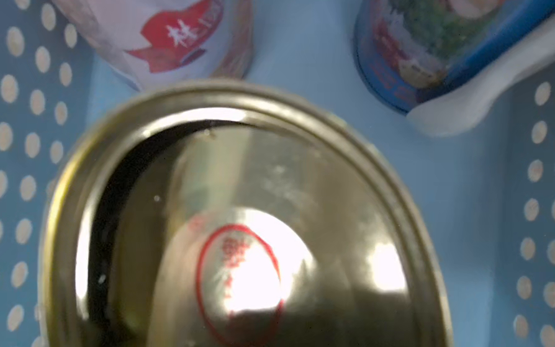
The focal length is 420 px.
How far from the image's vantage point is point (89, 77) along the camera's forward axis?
19.3cm

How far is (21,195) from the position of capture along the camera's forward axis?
5.92 inches

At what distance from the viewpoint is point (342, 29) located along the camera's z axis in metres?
0.203

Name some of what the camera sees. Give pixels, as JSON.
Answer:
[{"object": "oval gold tin", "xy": [247, 329]}]

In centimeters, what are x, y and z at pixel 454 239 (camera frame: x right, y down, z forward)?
(8.2, 2.9, 19.5)

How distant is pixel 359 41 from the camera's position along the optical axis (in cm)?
18.9

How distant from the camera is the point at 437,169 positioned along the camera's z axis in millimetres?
198

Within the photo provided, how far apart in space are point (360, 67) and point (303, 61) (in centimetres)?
2.6

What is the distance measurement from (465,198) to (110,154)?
0.562 feet

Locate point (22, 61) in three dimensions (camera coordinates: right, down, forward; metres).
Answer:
(-0.089, -0.036, 0.147)

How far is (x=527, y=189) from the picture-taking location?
17.9 centimetres

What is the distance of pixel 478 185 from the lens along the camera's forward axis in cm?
19.7

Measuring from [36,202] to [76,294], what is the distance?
0.107 metres

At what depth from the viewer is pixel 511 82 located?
12.7 centimetres
